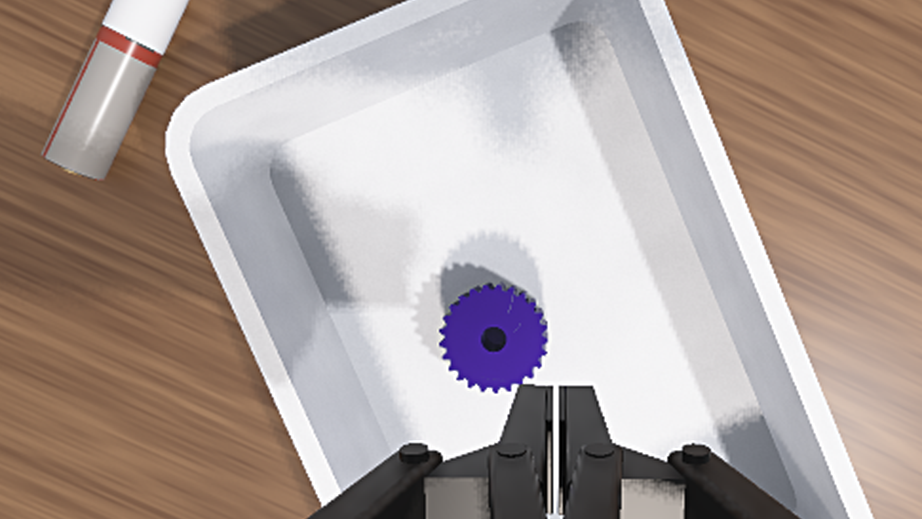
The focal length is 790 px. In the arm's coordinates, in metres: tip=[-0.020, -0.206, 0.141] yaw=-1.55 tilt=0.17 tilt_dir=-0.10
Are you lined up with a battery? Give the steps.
Battery: at (115, 75)
Spot straight below the gripper: (549, 361)
Gap right in the picture ≈ -0.133 m
Gap up in the picture ≈ 0.091 m
Picture right, in the arm's axes = (cos(yaw), sin(yaw)) = (cos(-1.55), sin(-1.55)) = (0.021, -1.000)
Picture up, in the arm's axes = (-sin(yaw), cos(yaw)) = (1.000, 0.021)
Move = gap right × picture right + gap up × picture up = -0.133 × (0.021, -1.000) + 0.091 × (1.000, 0.021) = (0.088, 0.135) m
Goal = tip + move = (-0.020, -0.206) + (0.088, 0.135) = (0.068, -0.071) m
Length of the move = √(0.088² + 0.135²) = 0.161 m
Lined up (within 0.02 m)? 0.161 ≥ 0.02, so no
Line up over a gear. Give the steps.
Gear: at (491, 358)
Spot straight below the gripper: (549, 361)
Gap right in the picture ≈ -0.018 m
Gap up in the picture ≈ 0.004 m
Picture right, in the arm's axes = (cos(yaw), sin(yaw)) = (cos(-1.55), sin(-1.55)) = (0.021, -1.000)
Picture up, in the arm's axes = (-sin(yaw), cos(yaw)) = (1.000, 0.021)
Move = gap right × picture right + gap up × picture up = -0.018 × (0.021, -1.000) + 0.004 × (1.000, 0.021) = (0.004, 0.018) m
Goal = tip + move = (-0.020, -0.206) + (0.004, 0.018) = (-0.016, -0.188) m
Length of the move = √(0.004² + 0.018²) = 0.018 m
Lined up already (within 0.02 m)? 0.018 < 0.02, so yes
